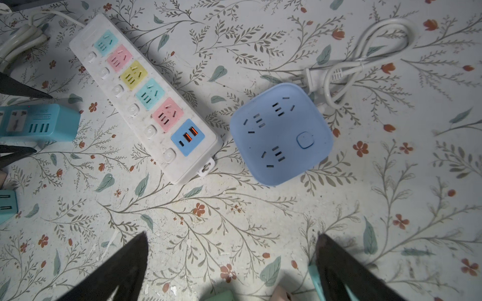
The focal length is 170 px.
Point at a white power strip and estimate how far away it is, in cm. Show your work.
Position in the image: (146, 98)
Edges: (125, 119), (166, 80)
Size in pixels = sqrt((166 - 125)**2 + (119 - 80)**2) = 57 px
Physical size ~ 7.5 cm
Distance = focal length * physical size / size in pixels = 170 * 7.5 / 57 = 22.4 cm
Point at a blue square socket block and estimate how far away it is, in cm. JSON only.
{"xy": [282, 133], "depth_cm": 18.8}
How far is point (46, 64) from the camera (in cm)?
32.4
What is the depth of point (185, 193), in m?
0.23
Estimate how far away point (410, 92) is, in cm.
20.1
